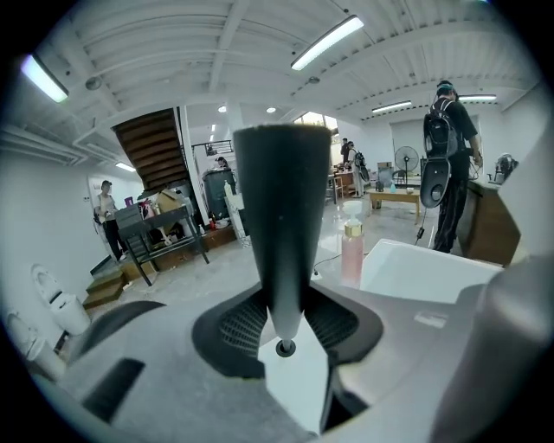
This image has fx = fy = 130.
In camera coordinates, the point at (327,216) has a depth of 2.59 m.
Ranking the point at (339,178) and the point at (176,292) by depth, the farther comes out as the point at (339,178).
Measured point to point, the point at (231,197) and the point at (176,292) are 1.42 m apart.
The point at (169,227) is at a depth of 1.66 m.
The point at (231,197) sits 1.81 m from the camera.
The range offset of the point at (359,138) beyond the point at (361,200) is 1.40 m.
